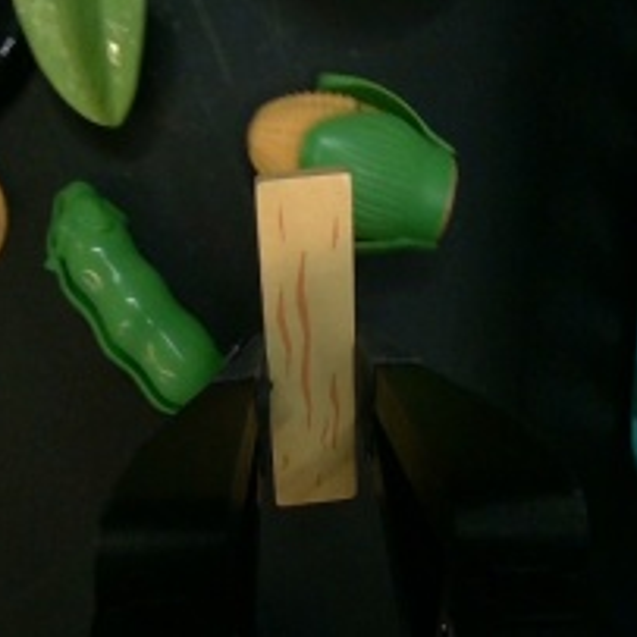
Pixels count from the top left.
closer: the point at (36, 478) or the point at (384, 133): point at (384, 133)
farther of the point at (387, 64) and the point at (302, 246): point at (387, 64)
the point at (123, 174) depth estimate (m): 0.195
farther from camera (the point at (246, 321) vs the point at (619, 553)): point at (619, 553)
